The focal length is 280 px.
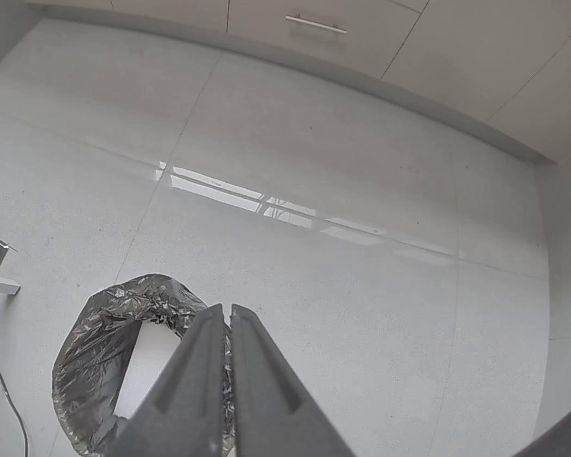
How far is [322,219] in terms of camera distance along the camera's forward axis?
67.8 cm

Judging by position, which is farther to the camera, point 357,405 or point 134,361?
point 357,405

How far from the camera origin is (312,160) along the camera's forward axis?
28.12 inches

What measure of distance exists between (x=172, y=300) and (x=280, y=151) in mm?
484

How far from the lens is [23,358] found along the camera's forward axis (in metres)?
0.42

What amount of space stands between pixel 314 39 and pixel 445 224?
0.61 metres

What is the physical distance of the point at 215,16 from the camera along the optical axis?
0.58m

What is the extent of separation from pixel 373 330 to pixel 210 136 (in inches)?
23.57

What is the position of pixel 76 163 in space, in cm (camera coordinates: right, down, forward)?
(-50.5, -14.0, 55.2)

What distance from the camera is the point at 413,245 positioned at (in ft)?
2.37

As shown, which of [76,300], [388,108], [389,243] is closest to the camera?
[76,300]

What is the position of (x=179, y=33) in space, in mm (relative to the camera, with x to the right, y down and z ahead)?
(-314, -604, 696)

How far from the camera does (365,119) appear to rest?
798mm

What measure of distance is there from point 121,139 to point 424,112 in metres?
0.93

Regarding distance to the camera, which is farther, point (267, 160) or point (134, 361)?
point (267, 160)

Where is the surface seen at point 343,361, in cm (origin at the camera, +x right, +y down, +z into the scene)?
(13.1, 28.5, 60.6)

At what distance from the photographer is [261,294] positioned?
23.58 inches

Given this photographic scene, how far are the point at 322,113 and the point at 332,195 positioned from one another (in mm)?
250

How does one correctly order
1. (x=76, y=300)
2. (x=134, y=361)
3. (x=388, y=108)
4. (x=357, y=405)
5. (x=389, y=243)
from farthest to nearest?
(x=388, y=108), (x=389, y=243), (x=357, y=405), (x=76, y=300), (x=134, y=361)

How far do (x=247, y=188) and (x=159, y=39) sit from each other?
59.0 cm

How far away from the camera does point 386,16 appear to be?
523 mm

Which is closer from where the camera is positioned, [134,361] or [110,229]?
[134,361]

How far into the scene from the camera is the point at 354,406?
58.6 centimetres
